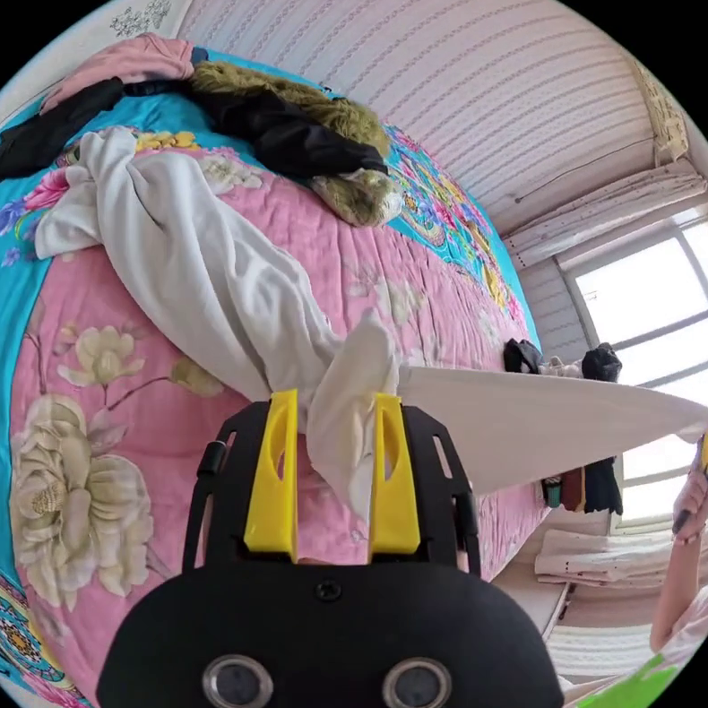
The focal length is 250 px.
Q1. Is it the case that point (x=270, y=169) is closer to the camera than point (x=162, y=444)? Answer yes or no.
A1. no

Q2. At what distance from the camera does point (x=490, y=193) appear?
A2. 63.3 inches

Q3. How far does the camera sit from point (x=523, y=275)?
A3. 75.1 inches

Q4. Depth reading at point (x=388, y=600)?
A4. 1.4 inches

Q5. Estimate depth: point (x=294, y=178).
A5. 16.3 inches

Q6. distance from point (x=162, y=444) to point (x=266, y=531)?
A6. 7.2 inches

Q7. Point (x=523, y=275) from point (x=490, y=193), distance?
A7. 29.7 inches

